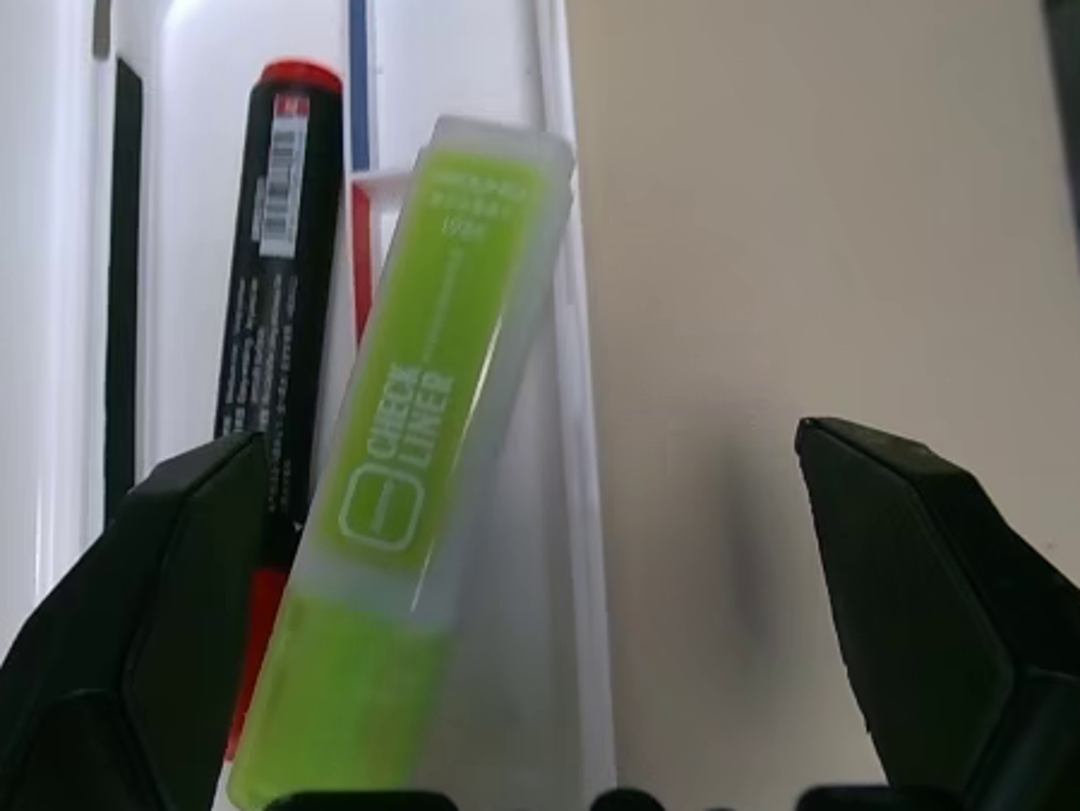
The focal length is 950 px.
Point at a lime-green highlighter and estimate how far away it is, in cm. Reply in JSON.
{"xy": [349, 685], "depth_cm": 14.1}
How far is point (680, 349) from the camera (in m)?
0.17
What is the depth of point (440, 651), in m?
0.15
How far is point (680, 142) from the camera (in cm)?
17.5
